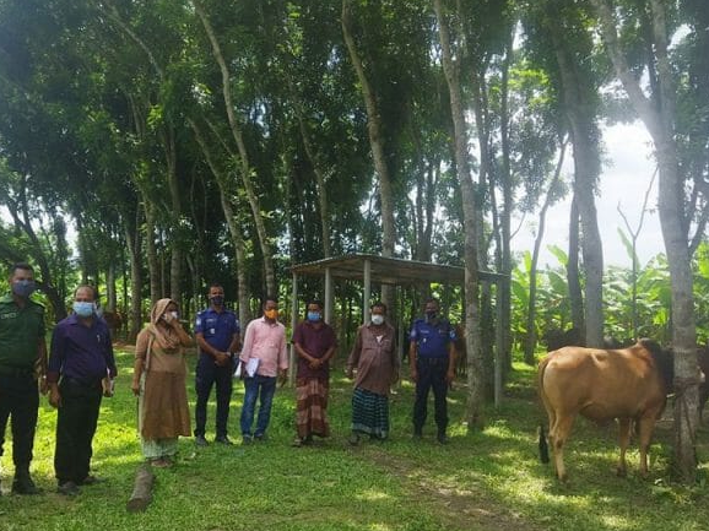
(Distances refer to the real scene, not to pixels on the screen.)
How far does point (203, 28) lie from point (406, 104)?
16.7 feet

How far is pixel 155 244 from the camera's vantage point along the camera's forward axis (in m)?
20.9

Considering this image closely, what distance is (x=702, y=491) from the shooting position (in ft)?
20.2

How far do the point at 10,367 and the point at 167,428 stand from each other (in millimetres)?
1772

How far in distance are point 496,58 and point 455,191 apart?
16.2 feet

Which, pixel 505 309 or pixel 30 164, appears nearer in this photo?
pixel 505 309

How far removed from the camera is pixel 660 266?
65.0 feet

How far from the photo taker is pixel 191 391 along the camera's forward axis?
42.1 ft

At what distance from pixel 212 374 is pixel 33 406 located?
2542 mm

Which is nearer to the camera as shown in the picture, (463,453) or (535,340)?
(463,453)

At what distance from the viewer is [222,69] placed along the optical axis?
13369 millimetres

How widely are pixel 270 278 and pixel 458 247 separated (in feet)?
25.7

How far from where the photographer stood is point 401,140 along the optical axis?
16294mm

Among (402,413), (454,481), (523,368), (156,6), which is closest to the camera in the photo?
(454,481)

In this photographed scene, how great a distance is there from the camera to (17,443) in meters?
5.35

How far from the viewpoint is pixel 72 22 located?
645 inches

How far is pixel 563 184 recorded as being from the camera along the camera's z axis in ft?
66.9

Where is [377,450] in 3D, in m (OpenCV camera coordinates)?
(0.29, 2.38, 7.96)

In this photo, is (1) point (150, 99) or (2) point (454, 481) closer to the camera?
(2) point (454, 481)

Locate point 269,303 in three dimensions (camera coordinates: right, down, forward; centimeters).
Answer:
(-111, 50, 809)

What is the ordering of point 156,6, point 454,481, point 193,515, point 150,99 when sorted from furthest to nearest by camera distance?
point 150,99
point 156,6
point 454,481
point 193,515

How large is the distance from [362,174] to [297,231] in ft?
14.0

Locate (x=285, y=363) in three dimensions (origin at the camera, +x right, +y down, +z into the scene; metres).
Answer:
(-0.90, 1.27, 8.02)
